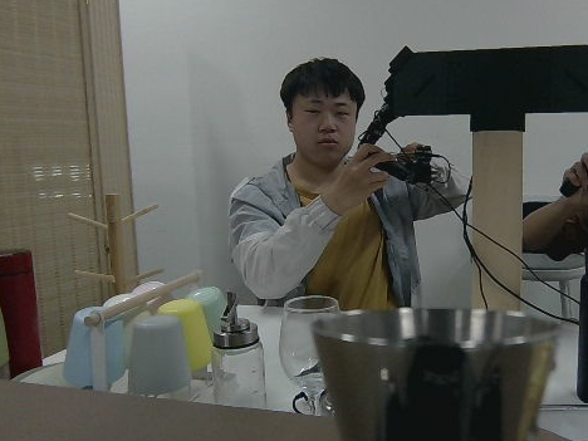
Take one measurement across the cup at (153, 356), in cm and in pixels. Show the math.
Physical size ≈ 6.5 cm
Edges: (130, 356), (186, 356)
Apparent size = 186 − 130 = 56 px
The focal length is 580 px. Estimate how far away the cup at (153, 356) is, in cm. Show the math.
Distance from the camera = focal length × physical size ÷ apparent size = 580 × 6.5 ÷ 56 = 67.3 cm
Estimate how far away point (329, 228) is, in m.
1.18
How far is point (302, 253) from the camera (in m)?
1.19
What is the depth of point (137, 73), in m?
2.65
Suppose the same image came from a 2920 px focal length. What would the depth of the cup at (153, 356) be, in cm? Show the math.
Distance from the camera = focal length × physical size ÷ apparent size = 2920 × 6.5 ÷ 56 = 338.9 cm
